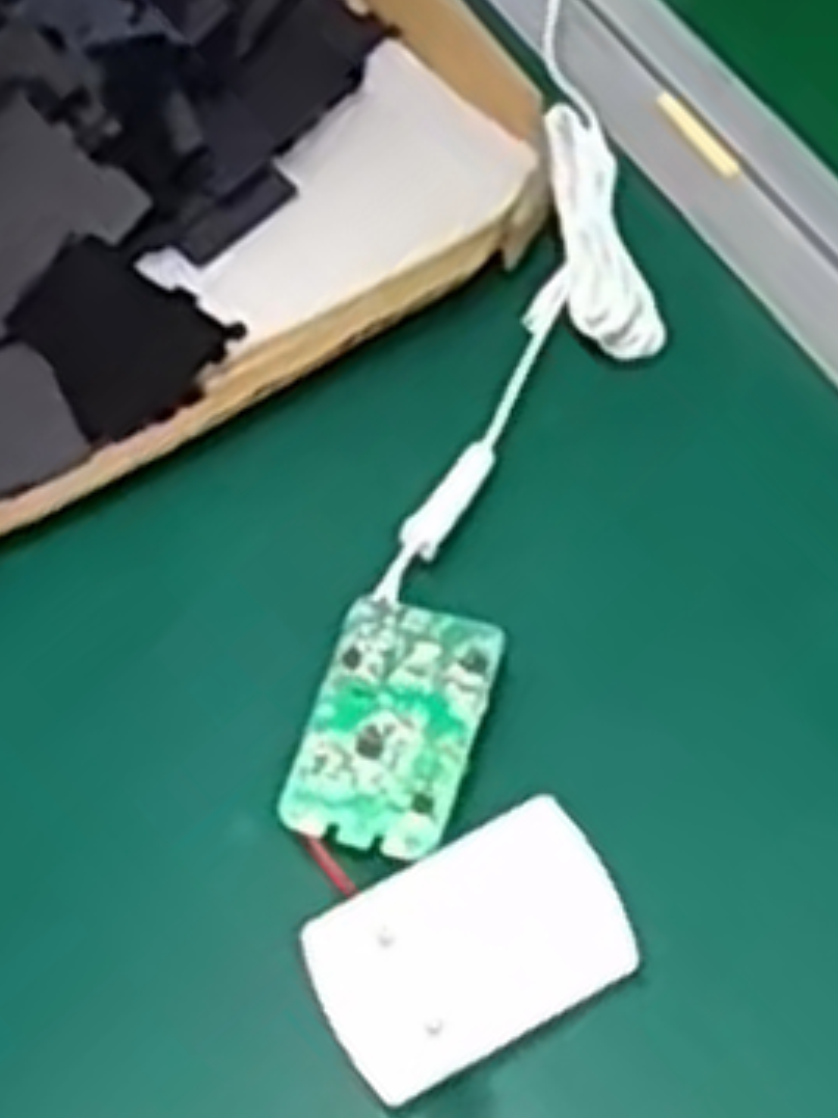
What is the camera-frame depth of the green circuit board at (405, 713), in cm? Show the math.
Edges: (434, 608), (349, 855)
True size across the line of sight ≈ 5.5 cm
Size in pixels = √((434 − 349)² + (855 − 608)²) = 261 px
Focal length ≈ 2130 px
Distance = focal length × true size / size in pixels = 2130 × 5.5 / 261 = 44.9 cm
